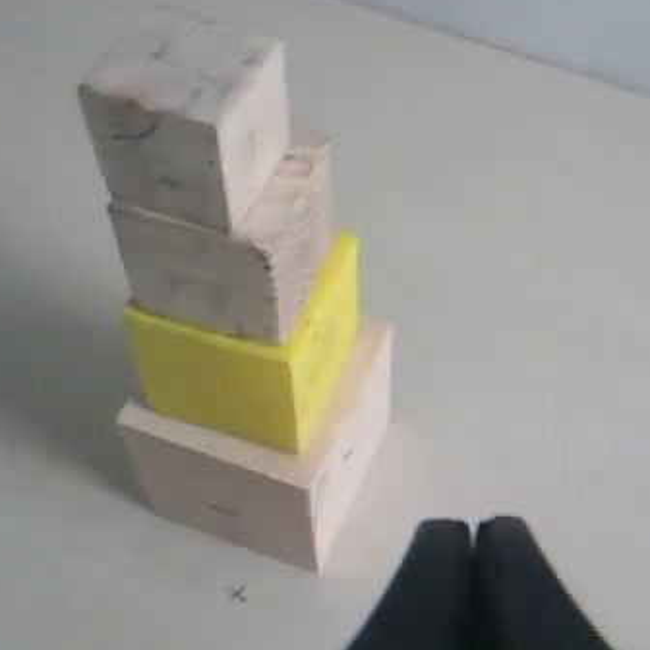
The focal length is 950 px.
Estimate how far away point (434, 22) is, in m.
0.63
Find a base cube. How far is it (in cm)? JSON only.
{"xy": [281, 505], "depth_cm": 36.5}
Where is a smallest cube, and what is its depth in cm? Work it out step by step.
Pixel: (186, 99)
Edge pixels: (81, 81), (285, 149)
Size in pixels = √((285 − 81)² + (149 − 81)²) = 215 px
Physical size ≈ 5.8 cm
Depth = focal length × physical size / size in pixels = 950 × 5.8 / 215 = 25.6 cm
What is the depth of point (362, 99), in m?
0.59
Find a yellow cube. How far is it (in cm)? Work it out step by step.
Pixel: (260, 391)
Edge pixels: (147, 401), (357, 329)
Size in pixels = √((357 − 147)² + (401 − 329)²) = 222 px
Physical size ≈ 8.2 cm
Depth = focal length × physical size / size in pixels = 950 × 8.2 / 222 = 35.1 cm
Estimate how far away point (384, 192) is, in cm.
54.2
